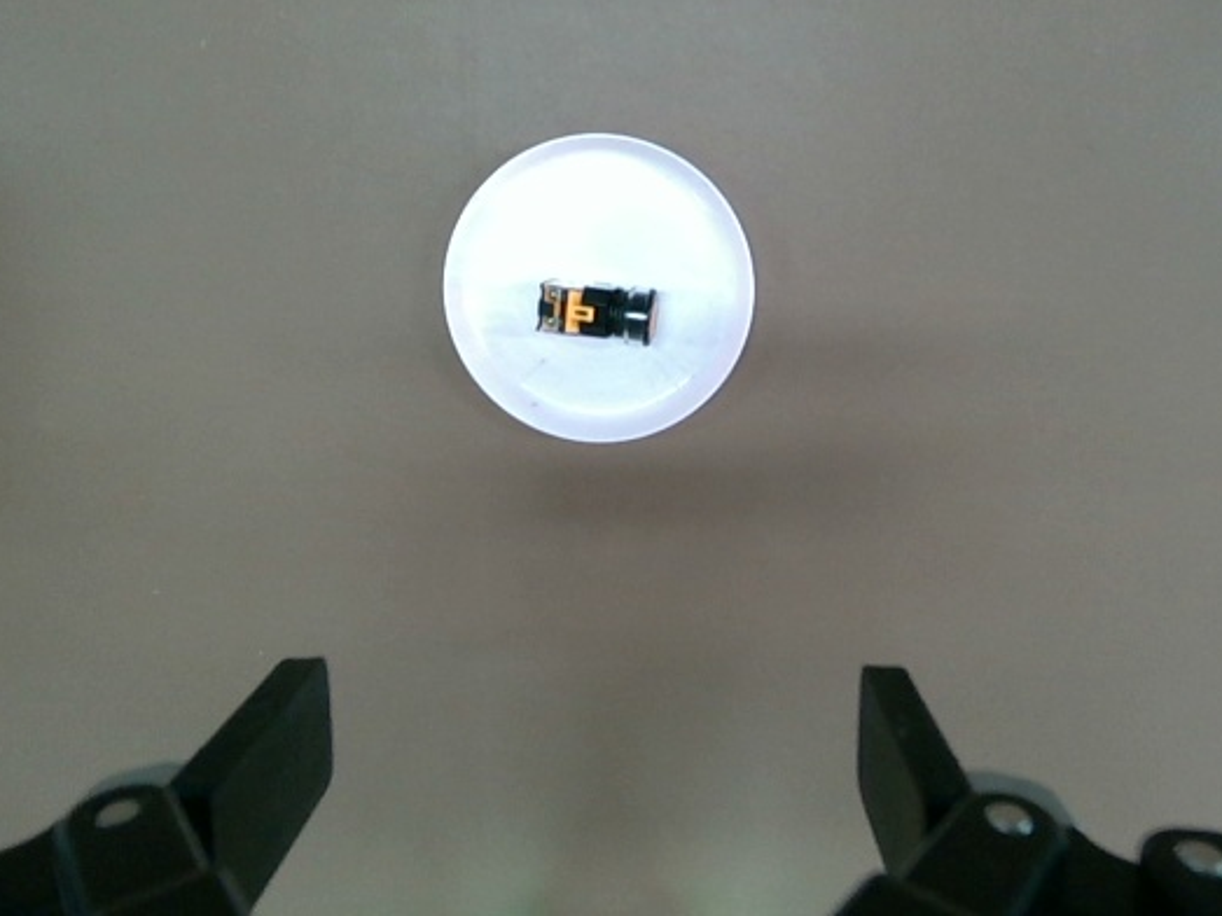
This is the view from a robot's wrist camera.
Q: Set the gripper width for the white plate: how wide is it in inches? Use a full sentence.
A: The white plate is approximately 7.3 in in width.
